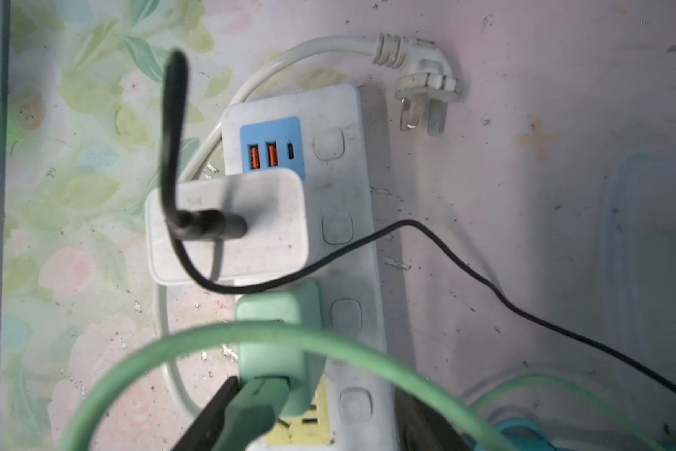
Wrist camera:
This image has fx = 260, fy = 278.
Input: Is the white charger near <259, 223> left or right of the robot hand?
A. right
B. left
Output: B
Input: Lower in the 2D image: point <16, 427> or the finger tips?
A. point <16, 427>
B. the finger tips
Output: A
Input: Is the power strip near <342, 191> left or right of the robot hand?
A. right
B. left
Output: A
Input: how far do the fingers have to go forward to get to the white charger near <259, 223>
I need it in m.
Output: 0.014 metres.
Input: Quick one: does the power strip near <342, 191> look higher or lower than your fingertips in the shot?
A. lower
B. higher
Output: B
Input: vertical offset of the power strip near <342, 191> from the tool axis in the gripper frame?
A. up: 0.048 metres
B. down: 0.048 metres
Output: A
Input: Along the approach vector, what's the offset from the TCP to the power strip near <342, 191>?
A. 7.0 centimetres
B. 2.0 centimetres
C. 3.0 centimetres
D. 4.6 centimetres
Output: A
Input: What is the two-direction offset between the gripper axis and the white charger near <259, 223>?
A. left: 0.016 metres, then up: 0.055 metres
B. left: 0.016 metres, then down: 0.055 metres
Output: A
